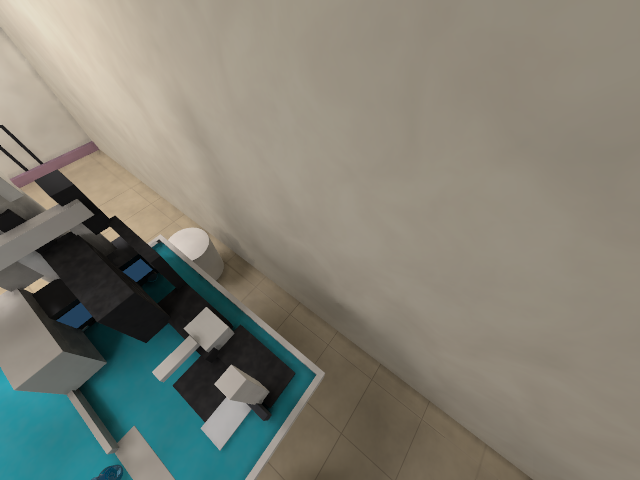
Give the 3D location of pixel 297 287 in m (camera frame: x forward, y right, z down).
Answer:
(2.230, -0.196, 0.413)

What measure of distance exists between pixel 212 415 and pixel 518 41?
5.256ft

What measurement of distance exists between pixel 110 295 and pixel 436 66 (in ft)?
4.44

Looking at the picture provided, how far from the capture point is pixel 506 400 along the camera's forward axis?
1.30m

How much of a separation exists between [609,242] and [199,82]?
4.798 ft

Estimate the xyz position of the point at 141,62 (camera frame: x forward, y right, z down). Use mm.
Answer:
(1312, -913, -908)

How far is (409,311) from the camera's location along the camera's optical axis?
4.304 ft

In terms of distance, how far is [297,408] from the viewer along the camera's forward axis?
1.18m

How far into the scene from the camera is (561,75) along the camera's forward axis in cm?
44.6

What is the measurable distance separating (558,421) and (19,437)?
2.38 meters

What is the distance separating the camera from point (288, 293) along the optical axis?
2.54m

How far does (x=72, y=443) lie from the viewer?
3.660ft

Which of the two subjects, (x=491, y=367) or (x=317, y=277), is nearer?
(x=491, y=367)

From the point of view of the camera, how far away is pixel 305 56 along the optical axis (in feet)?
2.37

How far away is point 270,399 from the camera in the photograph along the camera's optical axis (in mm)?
1207

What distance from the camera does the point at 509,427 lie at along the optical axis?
1.49 meters

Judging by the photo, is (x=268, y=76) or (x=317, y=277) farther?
(x=317, y=277)

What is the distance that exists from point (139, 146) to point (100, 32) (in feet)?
3.67

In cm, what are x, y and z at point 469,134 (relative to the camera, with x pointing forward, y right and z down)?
(59.7, 34.8, -24.6)

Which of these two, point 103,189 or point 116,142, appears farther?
point 103,189

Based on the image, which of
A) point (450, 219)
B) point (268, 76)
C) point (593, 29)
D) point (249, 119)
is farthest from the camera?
point (249, 119)

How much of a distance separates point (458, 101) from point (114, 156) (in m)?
4.20

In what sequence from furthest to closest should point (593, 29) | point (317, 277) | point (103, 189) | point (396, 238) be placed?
point (103, 189) → point (317, 277) → point (396, 238) → point (593, 29)
